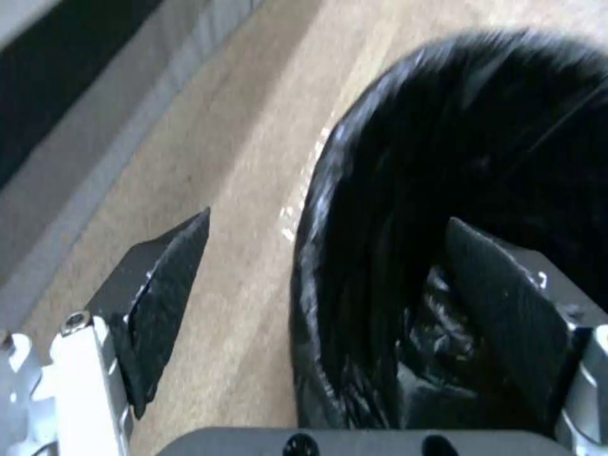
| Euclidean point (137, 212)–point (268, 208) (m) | 0.185 |
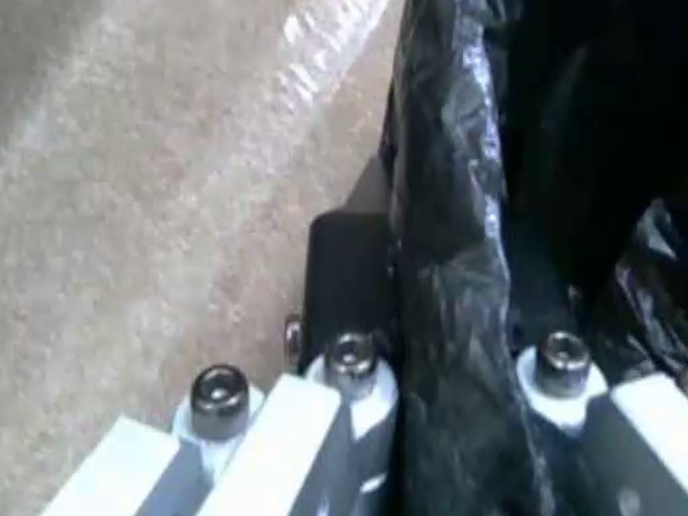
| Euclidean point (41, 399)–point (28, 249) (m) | 0.058 |
